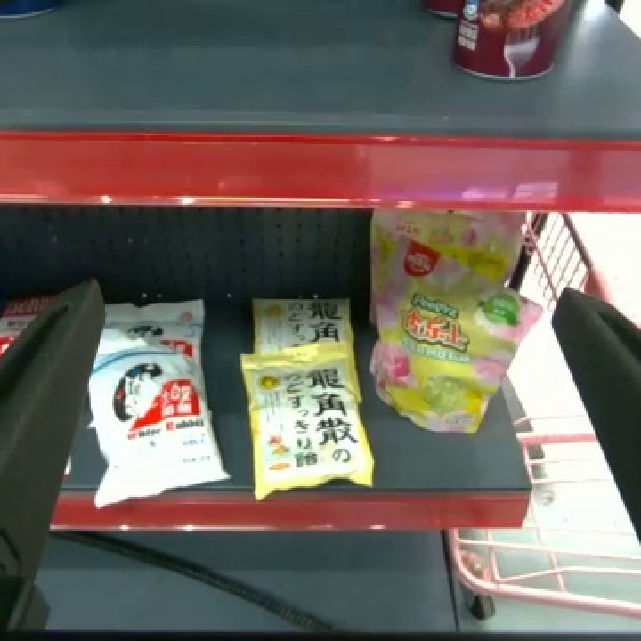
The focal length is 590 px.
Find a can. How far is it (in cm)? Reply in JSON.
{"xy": [510, 29], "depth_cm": 34.6}
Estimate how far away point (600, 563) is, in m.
1.024
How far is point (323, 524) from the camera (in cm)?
62.9
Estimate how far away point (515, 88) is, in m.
0.355
